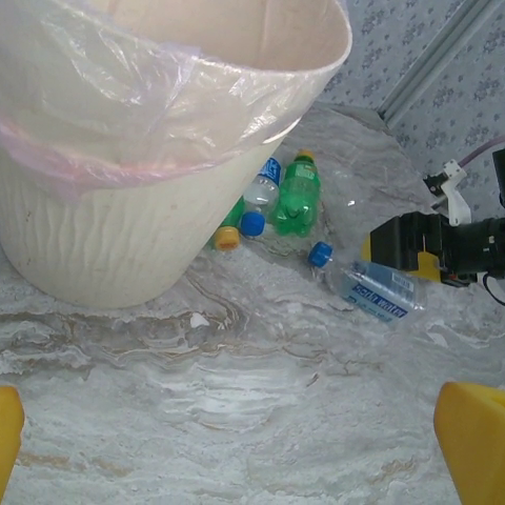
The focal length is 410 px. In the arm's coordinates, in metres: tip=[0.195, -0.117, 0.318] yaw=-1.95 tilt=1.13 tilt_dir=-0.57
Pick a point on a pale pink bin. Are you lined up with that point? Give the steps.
Pale pink bin: at (143, 159)
Going straight down, the gripper lands: below the image
Gap right in the image: about -0.022 m
Gap up in the image: about 0.154 m
Image right, in the arm's axes = (cos(yaw), sin(yaw)) = (cos(-1.95), sin(-1.95)) = (-0.370, -0.929)
Image up, in the arm's axes = (-sin(yaw), cos(yaw)) = (0.929, -0.370)
Move = gap right * image right + gap up * image up = -0.022 * (-0.370, -0.929) + 0.154 * (0.929, -0.370) = (0.151, -0.037) m
Goal = tip + move = (0.195, -0.117) + (0.151, -0.037) = (0.346, -0.154) m
Length of the move = sqrt(0.151^2 + (-0.037)^2) = 0.155 m
Lined up (within 0.02 m)? 0.155 >= 0.02, so no
